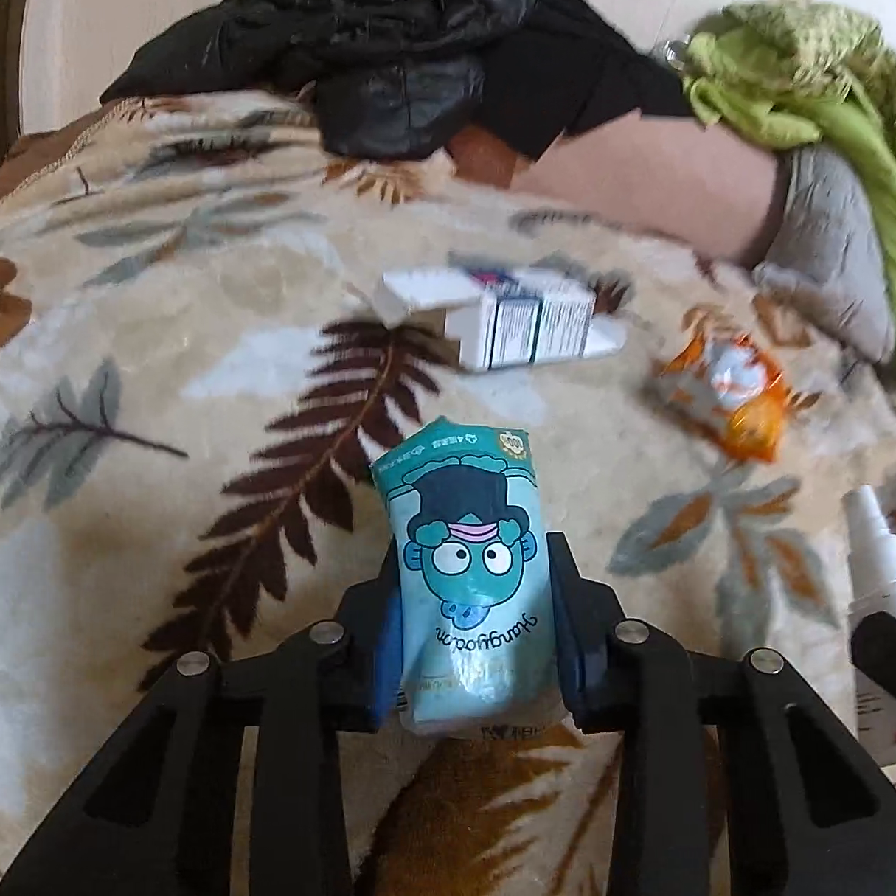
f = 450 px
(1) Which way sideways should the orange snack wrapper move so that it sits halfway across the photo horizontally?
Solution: left
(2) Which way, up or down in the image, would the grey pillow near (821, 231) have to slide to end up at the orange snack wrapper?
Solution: down
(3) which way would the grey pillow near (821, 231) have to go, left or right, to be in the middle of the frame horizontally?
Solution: left
